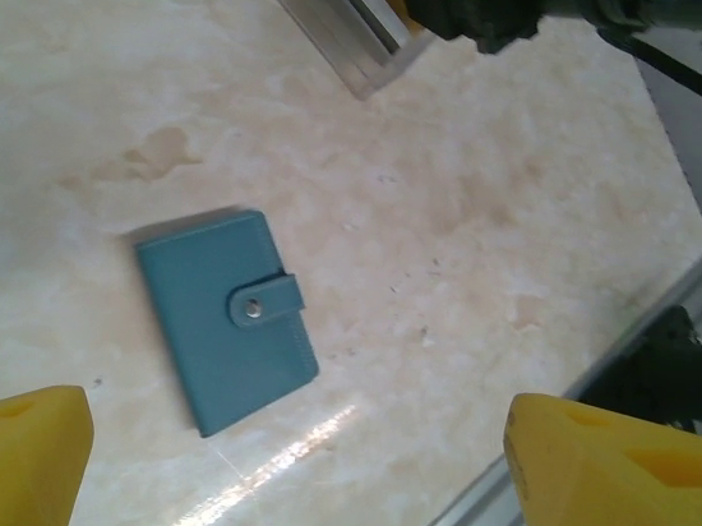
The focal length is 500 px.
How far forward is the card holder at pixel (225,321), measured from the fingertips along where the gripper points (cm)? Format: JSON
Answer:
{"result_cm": 14.9}
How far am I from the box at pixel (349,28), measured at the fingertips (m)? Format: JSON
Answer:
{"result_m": 0.274}
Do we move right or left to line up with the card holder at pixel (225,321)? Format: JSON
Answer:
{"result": "left"}
